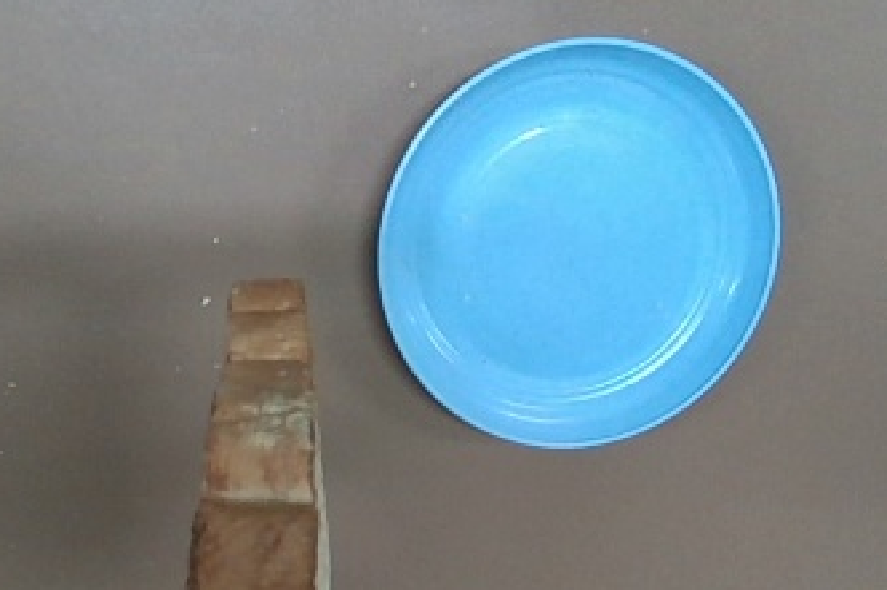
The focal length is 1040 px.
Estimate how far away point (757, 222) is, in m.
0.51
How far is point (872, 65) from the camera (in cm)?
51.0
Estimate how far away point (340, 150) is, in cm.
49.3
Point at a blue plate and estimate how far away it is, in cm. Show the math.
Pixel: (581, 214)
Edge pixels: (430, 390), (727, 94)
Size in pixels = sqrt((727 - 430)**2 + (390 - 94)**2) = 419 px
Real size ~ 19.8 cm
Depth = focal length * real size / size in pixels = 1040 * 19.8 / 419 = 49.1 cm
